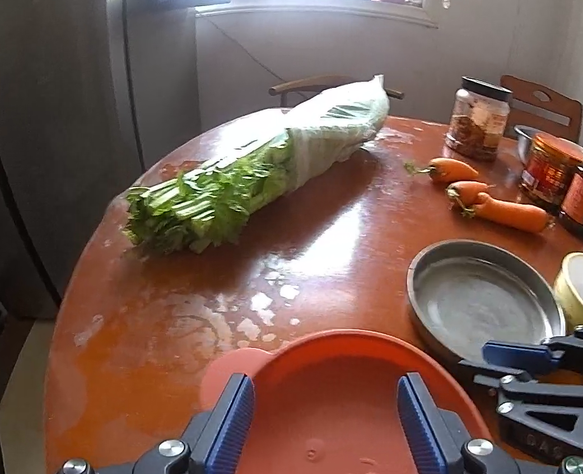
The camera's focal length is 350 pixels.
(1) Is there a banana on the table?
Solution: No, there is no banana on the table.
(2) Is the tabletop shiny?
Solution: Yes, the tabletop is shiny.
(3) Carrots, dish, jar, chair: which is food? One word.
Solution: Carrots
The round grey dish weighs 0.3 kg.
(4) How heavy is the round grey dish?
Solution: 0.3 kg
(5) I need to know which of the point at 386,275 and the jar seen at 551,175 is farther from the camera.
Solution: the jar seen at 551,175
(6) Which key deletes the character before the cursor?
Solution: The Backspace key
